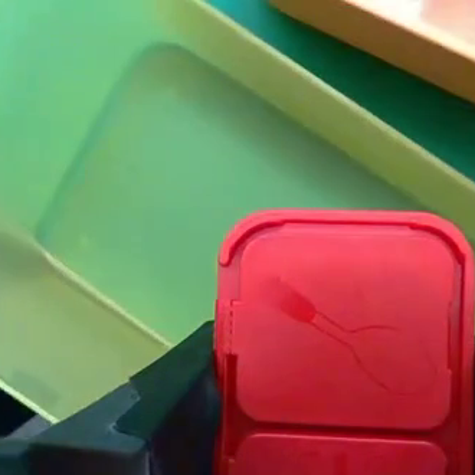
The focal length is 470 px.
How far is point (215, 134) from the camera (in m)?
0.194
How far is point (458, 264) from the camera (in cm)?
8.4
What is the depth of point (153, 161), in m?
0.199
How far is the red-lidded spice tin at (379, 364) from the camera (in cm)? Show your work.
Real size: about 4.6 cm
Endpoints: (216, 363), (472, 365)
Size in the image = sqrt((472 - 216)^2 + (365 - 363)^2) = 256 px
Depth = focal length * real size / size in the image = 470 * 4.6 / 256 = 8.4 cm
